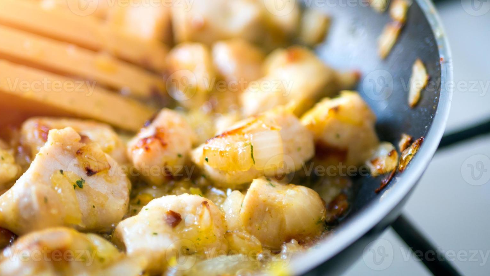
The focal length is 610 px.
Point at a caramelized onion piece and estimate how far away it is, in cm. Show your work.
Position in the image: (417, 82)
Edges: (412, 107), (420, 59)
Size in pixels = √((420 - 412)² + (107 - 59)²) = 49 px
True size ≈ 1.5 cm
Depth = focal length × true size / size in pixels = 610 × 1.5 / 49 = 18.7 cm
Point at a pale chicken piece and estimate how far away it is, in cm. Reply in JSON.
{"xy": [64, 189], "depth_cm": 16.5}
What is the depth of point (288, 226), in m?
0.172
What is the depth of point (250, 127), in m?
0.182
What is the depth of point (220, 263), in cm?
16.1
